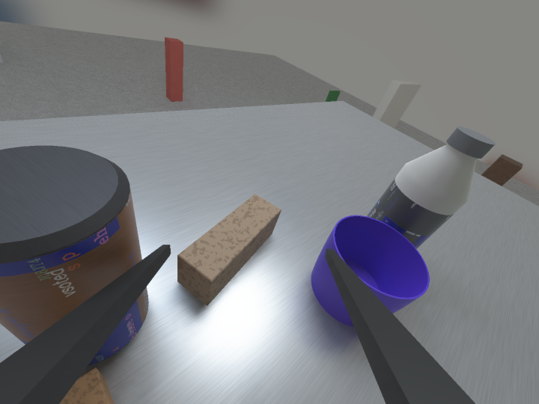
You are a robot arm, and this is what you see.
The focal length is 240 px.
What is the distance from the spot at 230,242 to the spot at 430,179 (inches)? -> 7.2 inches
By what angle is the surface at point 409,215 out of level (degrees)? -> 90°
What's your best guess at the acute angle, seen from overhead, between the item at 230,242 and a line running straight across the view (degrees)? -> 58°
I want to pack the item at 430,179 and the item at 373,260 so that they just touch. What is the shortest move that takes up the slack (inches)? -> 0.4 inches
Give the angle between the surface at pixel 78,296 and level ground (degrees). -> 90°
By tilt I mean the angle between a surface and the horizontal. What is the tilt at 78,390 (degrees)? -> 0°
